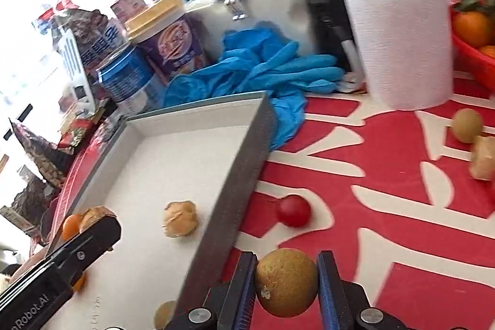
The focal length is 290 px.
Operator: If the paper towel roll is pushed straight away from the round brownish-green fruit at (286, 283), which way does the paper towel roll slide in the image, left or right?
Robot: Right
Operator: Which would a tape measure from the camera show a bigger reading for, the round brownish-green fruit at (286, 283) or the paper towel roll?
Robot: The paper towel roll
Operator: If a divider is placed between the round brownish-green fruit at (286, 283) and the paper towel roll, on which side of it in the image does the round brownish-green fruit at (286, 283) end up, left or right?
Robot: Left
Operator: If you crop this photo a little at a time from the top edge, which of the round brownish-green fruit at (286, 283) or the paper towel roll gets cut off first?
Robot: The paper towel roll
